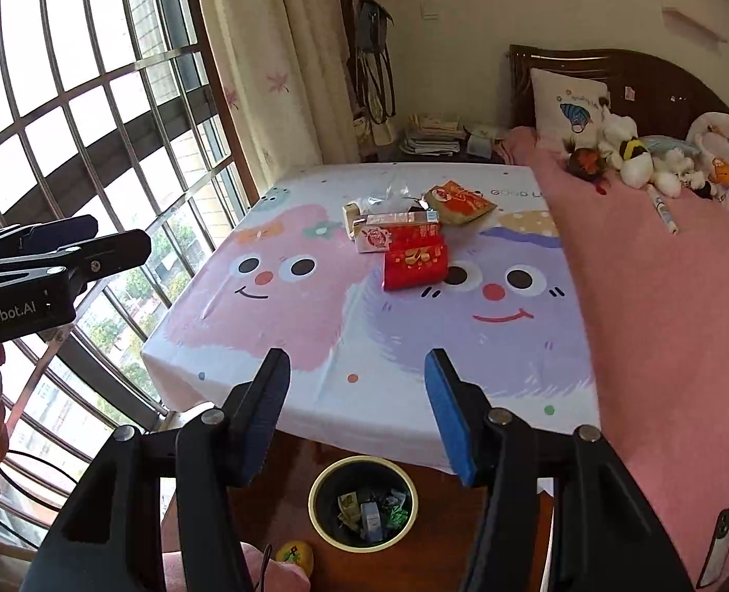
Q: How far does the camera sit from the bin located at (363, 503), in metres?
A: 0.707 metres or so.
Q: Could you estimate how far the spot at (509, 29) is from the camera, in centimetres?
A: Approximately 95.4 centimetres.
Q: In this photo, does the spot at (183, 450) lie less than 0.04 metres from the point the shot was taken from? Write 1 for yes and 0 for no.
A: 0
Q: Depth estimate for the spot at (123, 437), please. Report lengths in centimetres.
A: I'd estimate 6.5 centimetres.
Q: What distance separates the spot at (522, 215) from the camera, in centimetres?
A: 54.7 centimetres, roughly.
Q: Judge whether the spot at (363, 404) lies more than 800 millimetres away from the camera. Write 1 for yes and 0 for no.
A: 0
